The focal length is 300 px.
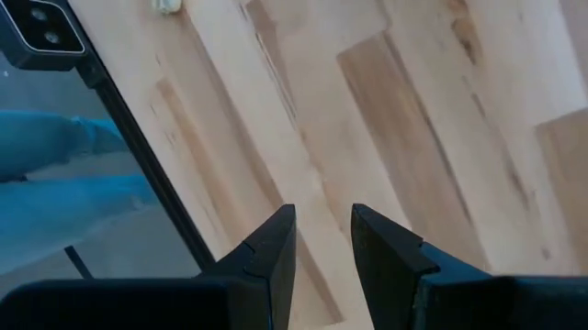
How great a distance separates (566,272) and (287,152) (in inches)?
8.96

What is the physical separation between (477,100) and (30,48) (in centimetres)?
31.4

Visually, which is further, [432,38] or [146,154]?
[146,154]

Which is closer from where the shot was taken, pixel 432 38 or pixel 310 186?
pixel 432 38

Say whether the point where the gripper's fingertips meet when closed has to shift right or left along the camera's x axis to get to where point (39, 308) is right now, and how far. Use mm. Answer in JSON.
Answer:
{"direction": "left", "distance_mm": 42}

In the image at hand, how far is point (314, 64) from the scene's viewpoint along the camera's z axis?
0.722 feet

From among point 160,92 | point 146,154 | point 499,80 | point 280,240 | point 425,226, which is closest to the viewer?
point 280,240

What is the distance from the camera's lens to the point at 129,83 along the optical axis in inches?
10.24

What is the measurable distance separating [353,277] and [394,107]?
0.15 metres

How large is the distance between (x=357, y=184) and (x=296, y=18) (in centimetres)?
13.2

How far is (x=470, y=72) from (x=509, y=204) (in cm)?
10.0

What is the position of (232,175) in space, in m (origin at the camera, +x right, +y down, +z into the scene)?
(-0.059, 0.008, 0.262)

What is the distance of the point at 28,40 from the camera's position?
0.692 ft

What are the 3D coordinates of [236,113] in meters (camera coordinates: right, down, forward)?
(-0.052, -0.043, 0.245)

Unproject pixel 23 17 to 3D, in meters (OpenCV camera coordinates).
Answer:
(-0.198, -0.106, 0.213)

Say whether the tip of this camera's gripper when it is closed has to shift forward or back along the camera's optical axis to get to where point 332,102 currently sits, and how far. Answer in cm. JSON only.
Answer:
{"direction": "forward", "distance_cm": 11.6}

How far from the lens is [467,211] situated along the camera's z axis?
22.4cm

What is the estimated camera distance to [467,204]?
0.731ft

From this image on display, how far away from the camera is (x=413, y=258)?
66mm

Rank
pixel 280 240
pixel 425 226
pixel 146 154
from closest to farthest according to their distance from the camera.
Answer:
1. pixel 280 240
2. pixel 425 226
3. pixel 146 154

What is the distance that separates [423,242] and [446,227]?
0.18m

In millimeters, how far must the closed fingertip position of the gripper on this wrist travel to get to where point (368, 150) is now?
130

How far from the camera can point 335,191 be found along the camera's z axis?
244 mm

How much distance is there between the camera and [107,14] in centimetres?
24.6

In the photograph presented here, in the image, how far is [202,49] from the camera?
0.24 m

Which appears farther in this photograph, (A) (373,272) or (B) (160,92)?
(B) (160,92)

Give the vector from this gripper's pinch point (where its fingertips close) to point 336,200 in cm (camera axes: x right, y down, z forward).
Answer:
(2.0, 1.0, 13.7)
